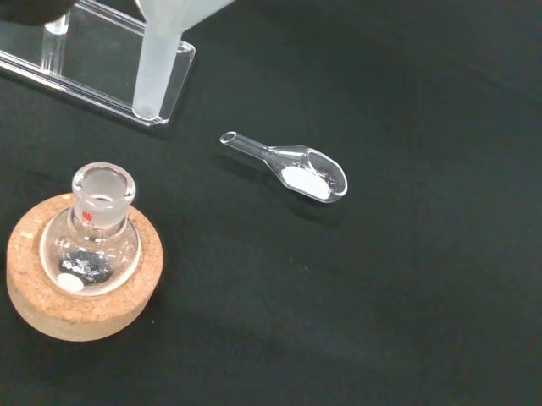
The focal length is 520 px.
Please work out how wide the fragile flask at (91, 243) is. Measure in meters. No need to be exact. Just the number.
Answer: 0.04
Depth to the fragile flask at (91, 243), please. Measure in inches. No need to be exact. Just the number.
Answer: 10
